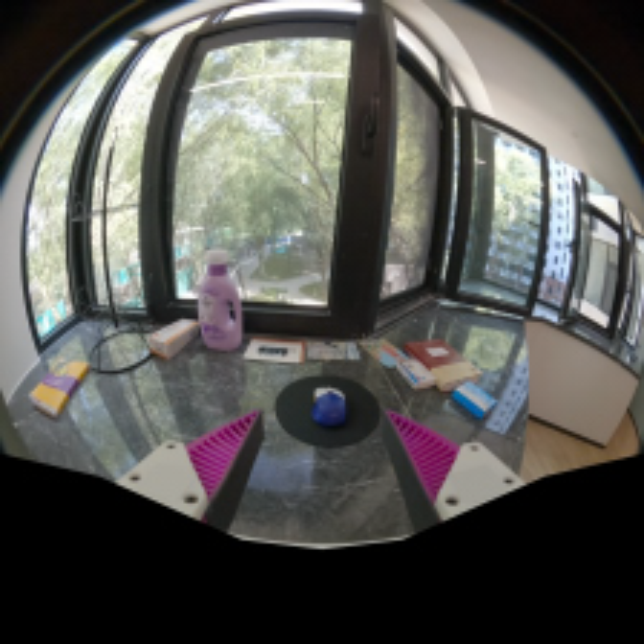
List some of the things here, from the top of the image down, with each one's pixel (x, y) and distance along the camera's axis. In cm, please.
- purple detergent bottle: [217, 291], 59.8 cm
- white and orange box: [165, 343], 57.2 cm
- white card: [257, 349], 68.9 cm
- blue and white object: [472, 398], 49.6 cm
- black round mat: [291, 403], 50.3 cm
- blue and white object: [329, 403], 44.5 cm

